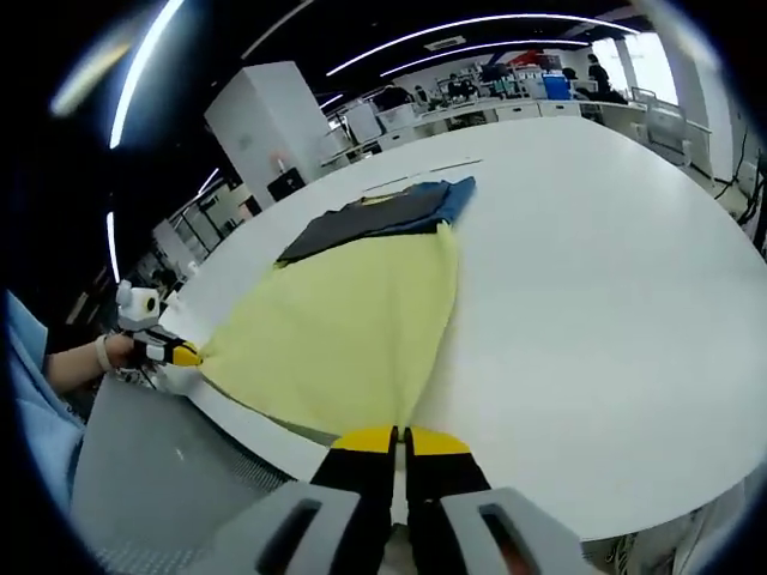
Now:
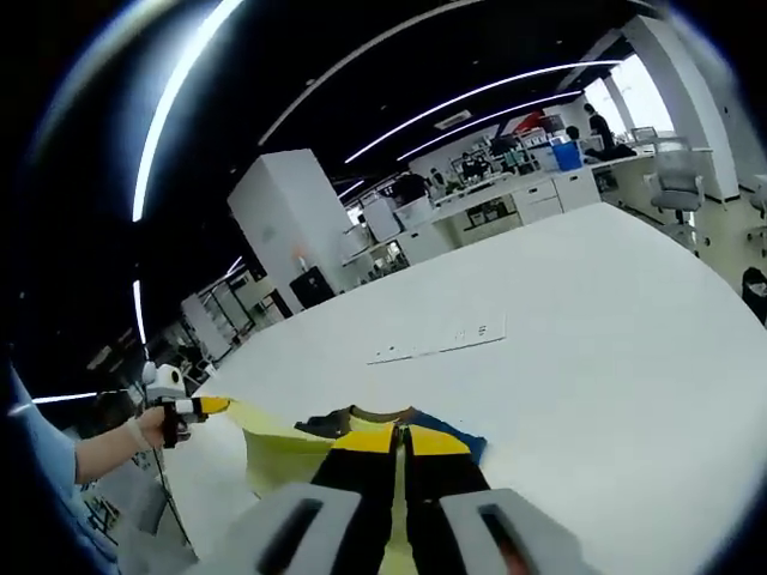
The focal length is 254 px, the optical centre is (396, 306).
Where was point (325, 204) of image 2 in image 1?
[306, 112]
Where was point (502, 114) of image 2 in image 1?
[499, 45]
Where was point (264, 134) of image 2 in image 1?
[248, 48]
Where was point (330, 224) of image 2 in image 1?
[310, 130]
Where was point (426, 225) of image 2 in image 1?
[407, 129]
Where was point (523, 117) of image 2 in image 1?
[520, 53]
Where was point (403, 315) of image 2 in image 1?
[392, 167]
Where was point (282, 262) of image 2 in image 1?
[259, 168]
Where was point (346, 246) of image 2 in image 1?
[327, 147]
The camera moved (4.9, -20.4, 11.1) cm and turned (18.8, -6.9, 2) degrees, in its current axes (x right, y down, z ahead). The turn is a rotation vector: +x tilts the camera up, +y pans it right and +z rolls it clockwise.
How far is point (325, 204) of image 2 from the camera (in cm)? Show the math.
Same point in image 1: (306, 112)
Lens distortion: too large to triangulate
Depth ≈ 301.8 cm
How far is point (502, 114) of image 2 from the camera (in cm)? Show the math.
Same point in image 1: (499, 45)
Lens distortion: too large to triangulate
Depth ≈ 447.3 cm
